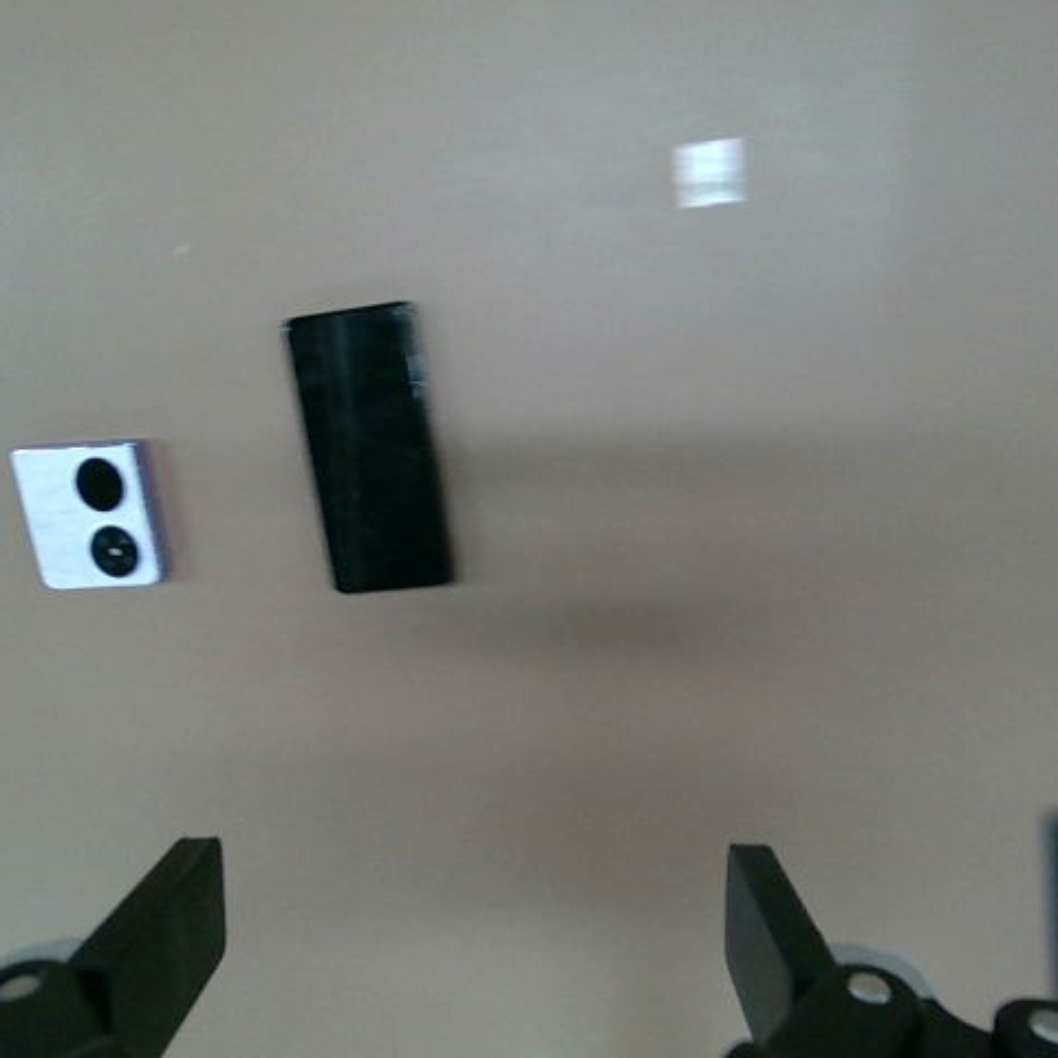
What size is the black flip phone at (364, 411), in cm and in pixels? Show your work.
Actual size ≈ 15.4 cm
Edges: (347, 311), (394, 587)
Apparent size = √((394 − 347)² + (587 − 311)²) = 280 px
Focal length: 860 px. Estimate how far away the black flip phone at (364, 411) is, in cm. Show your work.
Distance from the camera = focal length × actual size ÷ apparent size = 860 × 15.4 ÷ 280 = 47.3 cm
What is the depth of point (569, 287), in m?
0.442
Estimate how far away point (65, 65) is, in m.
0.435
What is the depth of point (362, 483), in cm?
47.6
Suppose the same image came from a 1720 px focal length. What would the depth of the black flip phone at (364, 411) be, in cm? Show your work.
Distance from the camera = focal length × actual size ÷ apparent size = 1720 × 15.4 ÷ 280 = 94.6 cm
